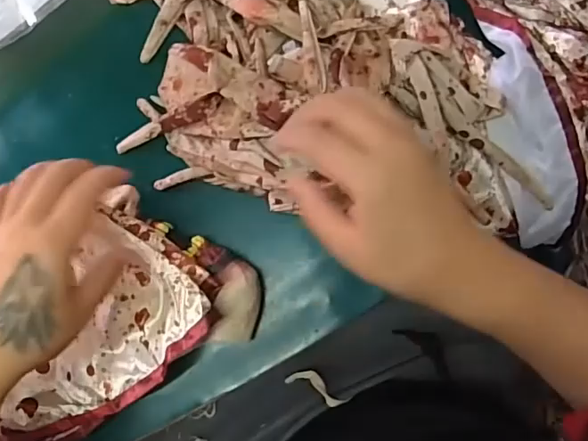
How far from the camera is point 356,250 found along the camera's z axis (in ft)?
1.012

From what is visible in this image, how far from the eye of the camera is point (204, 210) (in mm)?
456

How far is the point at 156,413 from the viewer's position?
0.440 meters

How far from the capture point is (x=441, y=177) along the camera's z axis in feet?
1.013

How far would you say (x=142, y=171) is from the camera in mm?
463

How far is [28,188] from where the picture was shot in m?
0.299

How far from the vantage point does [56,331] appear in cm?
28.4

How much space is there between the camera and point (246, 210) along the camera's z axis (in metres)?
0.462
